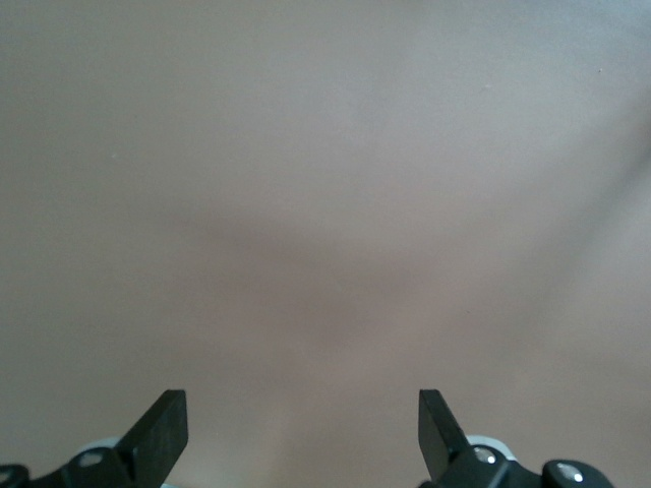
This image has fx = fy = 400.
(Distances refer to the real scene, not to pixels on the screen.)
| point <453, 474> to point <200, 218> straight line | 51.3 centimetres |
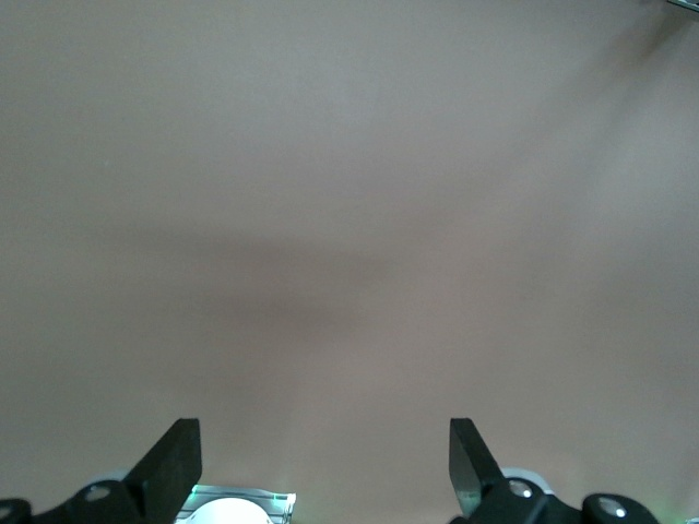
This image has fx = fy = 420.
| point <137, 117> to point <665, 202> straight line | 80.0 centimetres |
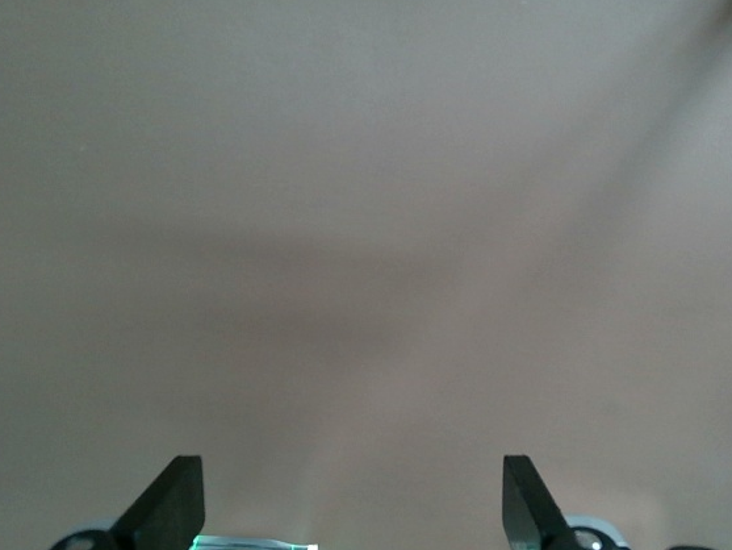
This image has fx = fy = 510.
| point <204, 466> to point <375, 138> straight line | 47.5 centimetres |
